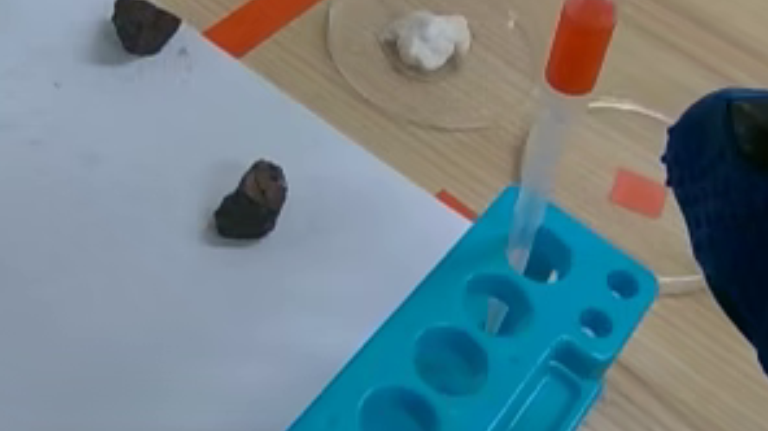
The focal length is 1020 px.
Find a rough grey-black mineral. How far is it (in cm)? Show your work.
Location: (250, 209)
Edges: (227, 238), (282, 173)
Apparent size = sqrt((282 - 227)^2 + (238 - 173)^2) = 85 px
Physical size ≈ 2.9 cm
Depth = focal length * physical size / apparent size = 1020 * 2.9 / 85 = 34.8 cm
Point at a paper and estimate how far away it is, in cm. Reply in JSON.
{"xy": [60, 369], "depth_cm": 30.6}
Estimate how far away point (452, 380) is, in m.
0.26
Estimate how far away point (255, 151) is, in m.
0.38
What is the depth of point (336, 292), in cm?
34.3
